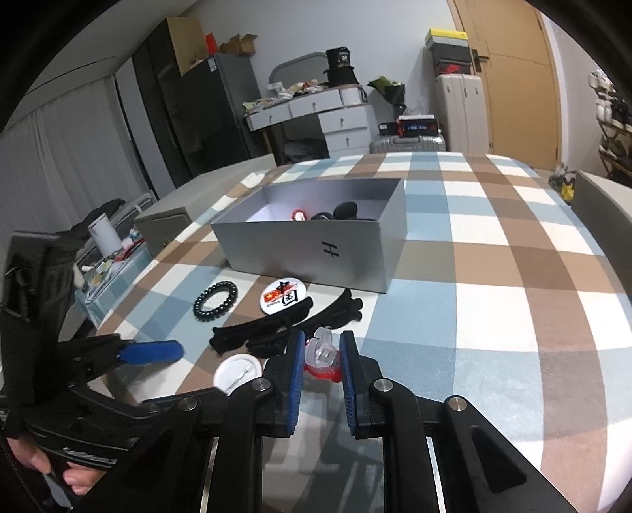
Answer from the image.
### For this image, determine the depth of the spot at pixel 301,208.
11.4 in

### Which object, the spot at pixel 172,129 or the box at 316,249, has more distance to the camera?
the spot at pixel 172,129

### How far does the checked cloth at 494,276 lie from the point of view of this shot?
6.8 in

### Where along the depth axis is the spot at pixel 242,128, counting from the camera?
66.9 in

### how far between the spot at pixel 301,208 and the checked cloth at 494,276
8.9 in

